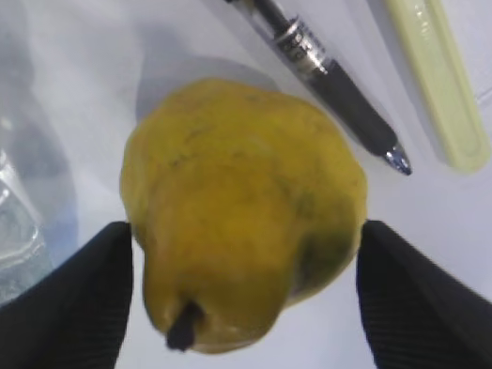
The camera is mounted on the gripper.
- Is the width of the yellow pear above 10 centimetres?
- no
- How far does the camera sit from the yellow pear? Use a full sentence.
- The camera's distance to the yellow pear comes out to 10.5 centimetres.
